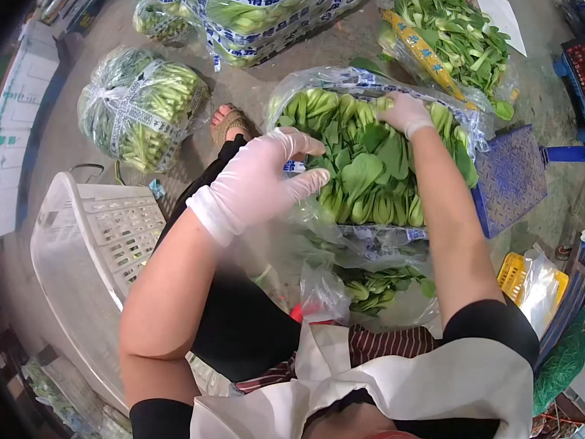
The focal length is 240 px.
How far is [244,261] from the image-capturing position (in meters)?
0.694

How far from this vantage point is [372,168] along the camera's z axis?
0.475m

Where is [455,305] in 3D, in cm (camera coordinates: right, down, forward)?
(19.0, 10.5, 21.8)

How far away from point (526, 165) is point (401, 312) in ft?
2.257

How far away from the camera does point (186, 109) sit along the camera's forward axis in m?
0.557

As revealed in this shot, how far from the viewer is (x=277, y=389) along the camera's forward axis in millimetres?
185

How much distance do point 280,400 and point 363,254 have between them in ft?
1.192

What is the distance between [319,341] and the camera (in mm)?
316

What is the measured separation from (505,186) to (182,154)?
1.051 metres

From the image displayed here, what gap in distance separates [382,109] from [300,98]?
0.180 meters

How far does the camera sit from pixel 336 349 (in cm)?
29.6

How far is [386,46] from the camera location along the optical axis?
504mm

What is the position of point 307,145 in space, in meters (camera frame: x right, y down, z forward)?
(0.015, -0.081, 0.250)

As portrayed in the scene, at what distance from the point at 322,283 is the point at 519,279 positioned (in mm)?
850

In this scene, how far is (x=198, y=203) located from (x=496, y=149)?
0.807 meters

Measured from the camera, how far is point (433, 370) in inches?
6.86

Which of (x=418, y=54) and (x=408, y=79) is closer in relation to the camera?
(x=418, y=54)

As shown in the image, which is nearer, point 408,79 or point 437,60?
point 437,60

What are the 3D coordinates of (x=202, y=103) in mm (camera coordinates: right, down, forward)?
(-283, -344, 616)

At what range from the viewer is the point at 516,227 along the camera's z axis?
61.9 cm
